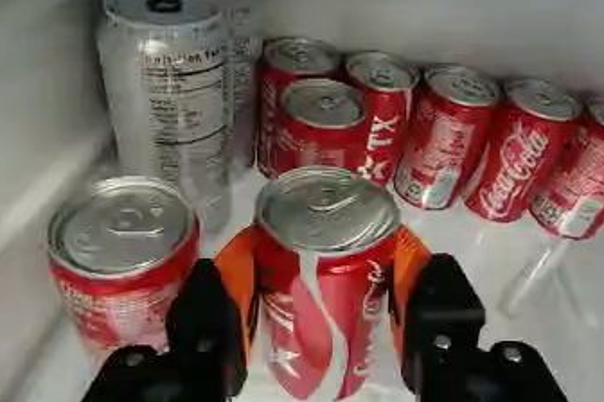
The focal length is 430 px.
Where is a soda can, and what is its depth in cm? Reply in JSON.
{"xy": [457, 101], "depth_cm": 28.9}
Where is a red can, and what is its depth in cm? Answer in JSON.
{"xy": [532, 124], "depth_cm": 29.0}
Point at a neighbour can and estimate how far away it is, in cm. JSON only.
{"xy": [385, 78], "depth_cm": 29.8}
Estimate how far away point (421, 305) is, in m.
0.14
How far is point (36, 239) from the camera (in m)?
0.20
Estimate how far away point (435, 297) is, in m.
0.14
